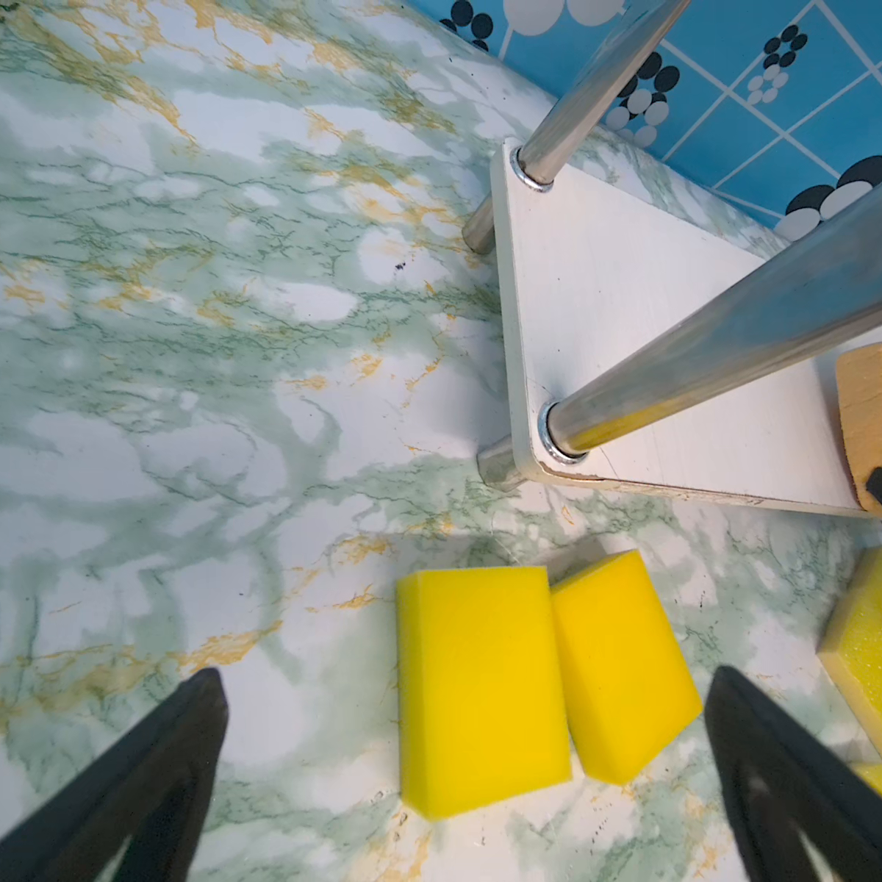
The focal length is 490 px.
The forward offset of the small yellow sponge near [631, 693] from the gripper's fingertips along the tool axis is 10 cm.
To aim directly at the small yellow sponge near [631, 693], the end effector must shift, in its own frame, down.
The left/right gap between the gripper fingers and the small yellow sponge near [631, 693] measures 9 cm right.
